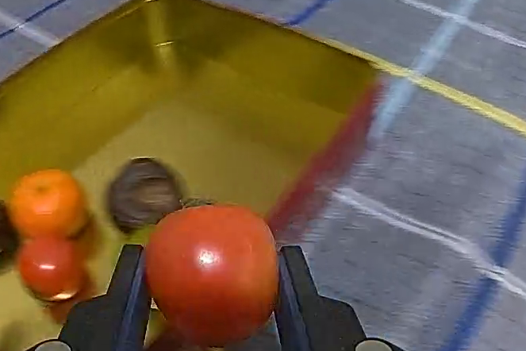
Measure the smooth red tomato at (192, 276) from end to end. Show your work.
Physical size ~ 2.9 cm
Opposite edges: (146, 278), (277, 273)
Apparent size = sqrt((277 - 146)**2 + (278 - 273)**2) = 131 px
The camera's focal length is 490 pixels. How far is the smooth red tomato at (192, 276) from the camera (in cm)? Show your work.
Distance = focal length * physical size / apparent size = 490 * 2.9 / 131 = 10.8 cm
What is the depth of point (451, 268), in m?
0.206
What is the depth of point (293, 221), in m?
0.217
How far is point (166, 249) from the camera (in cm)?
10.5
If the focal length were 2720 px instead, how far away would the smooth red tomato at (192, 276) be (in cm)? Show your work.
Distance = focal length * physical size / apparent size = 2720 * 2.9 / 131 = 60.2 cm
